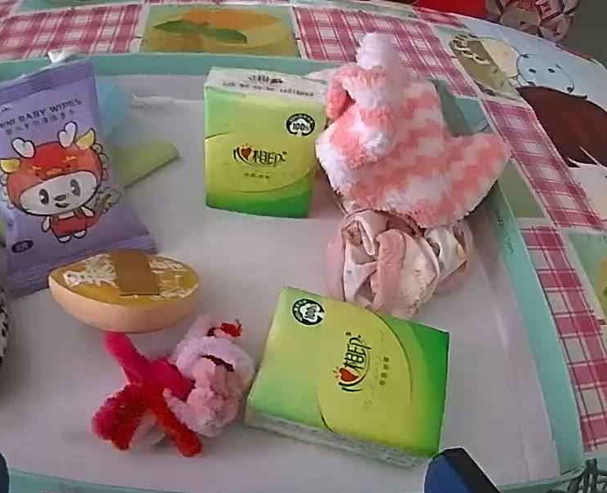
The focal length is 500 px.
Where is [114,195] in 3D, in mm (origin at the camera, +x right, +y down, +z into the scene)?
(-75, -22, 191)

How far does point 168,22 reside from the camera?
35.1 cm

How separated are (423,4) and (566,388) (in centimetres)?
49.5

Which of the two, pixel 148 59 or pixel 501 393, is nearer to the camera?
pixel 501 393

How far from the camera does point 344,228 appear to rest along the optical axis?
0.652ft

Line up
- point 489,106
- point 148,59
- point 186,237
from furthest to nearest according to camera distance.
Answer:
1. point 489,106
2. point 148,59
3. point 186,237

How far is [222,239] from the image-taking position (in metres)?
0.214

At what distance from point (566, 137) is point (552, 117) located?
2.3cm

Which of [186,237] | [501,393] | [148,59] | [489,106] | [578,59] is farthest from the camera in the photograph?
[578,59]

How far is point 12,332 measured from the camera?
168mm

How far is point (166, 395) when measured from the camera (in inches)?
5.72

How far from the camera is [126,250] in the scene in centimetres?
18.0

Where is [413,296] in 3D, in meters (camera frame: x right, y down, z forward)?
(0.042, 0.018, 0.188)

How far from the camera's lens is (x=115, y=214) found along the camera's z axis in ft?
0.626

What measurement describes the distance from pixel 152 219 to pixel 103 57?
0.376ft

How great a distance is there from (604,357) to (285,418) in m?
0.163

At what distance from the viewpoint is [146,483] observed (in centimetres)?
14.2

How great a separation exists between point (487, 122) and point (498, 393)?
7.88 inches

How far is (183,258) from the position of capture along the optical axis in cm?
20.4

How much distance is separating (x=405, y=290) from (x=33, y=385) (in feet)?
0.471

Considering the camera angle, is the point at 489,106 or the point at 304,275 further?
the point at 489,106

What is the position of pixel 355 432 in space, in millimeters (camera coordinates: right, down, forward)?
(17, 55, 144)
